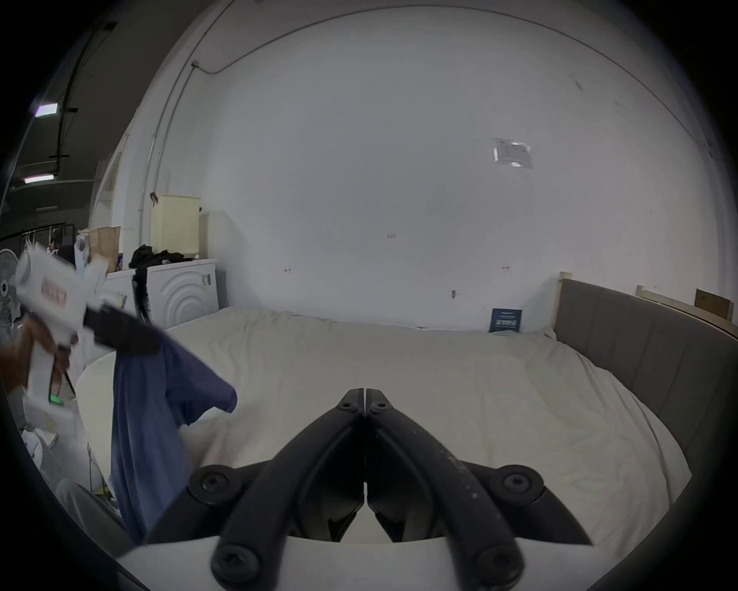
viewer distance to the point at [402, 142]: 0.981 m
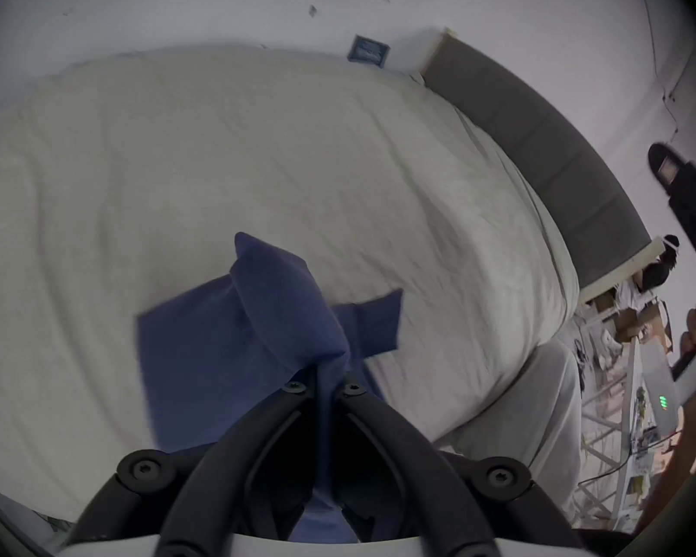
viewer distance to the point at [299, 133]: 0.359 m
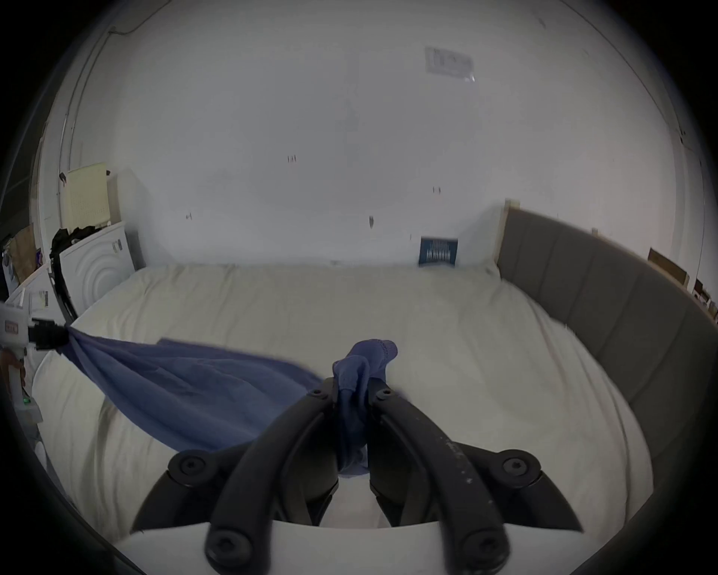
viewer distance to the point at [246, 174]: 0.782 m
